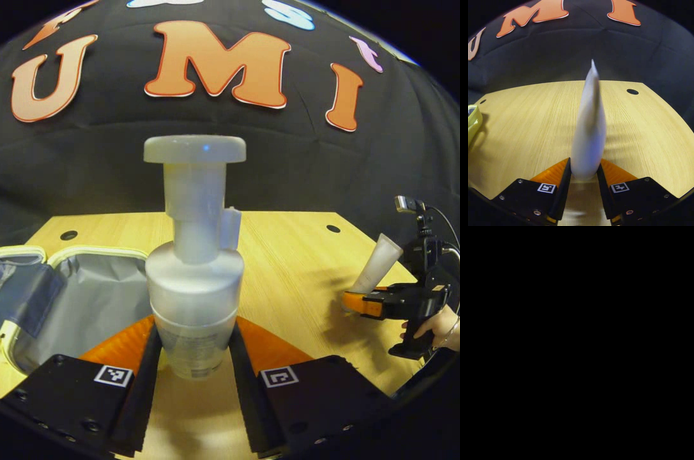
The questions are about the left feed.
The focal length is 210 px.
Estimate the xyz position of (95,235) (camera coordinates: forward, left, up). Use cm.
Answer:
(47.8, 37.0, -1.6)

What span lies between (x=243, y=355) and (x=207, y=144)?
0.112 m

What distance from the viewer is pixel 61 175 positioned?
42.7cm

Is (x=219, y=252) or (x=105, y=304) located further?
(x=105, y=304)

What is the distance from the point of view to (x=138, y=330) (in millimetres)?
105

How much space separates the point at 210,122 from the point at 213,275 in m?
0.528

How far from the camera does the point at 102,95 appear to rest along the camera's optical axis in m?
0.327

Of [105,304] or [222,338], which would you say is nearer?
[222,338]

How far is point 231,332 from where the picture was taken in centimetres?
11.1

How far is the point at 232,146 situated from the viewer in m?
0.067

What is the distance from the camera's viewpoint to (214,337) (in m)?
0.095

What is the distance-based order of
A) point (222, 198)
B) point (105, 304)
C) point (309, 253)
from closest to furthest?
point (222, 198), point (105, 304), point (309, 253)

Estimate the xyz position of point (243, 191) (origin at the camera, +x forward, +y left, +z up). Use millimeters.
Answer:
(637, -46, 138)

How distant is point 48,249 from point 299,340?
2.026 feet

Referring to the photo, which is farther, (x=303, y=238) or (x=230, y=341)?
(x=303, y=238)

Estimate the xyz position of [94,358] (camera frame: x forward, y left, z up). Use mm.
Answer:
(65, 63, -73)

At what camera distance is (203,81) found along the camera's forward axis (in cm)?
38.9

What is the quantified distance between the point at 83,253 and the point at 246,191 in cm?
50.0

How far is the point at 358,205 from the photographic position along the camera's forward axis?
2.643 feet

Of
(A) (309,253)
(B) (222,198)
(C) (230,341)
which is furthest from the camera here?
(A) (309,253)

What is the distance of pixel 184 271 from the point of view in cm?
8.2

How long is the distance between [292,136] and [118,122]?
0.505 m

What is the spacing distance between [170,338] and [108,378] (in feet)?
0.160
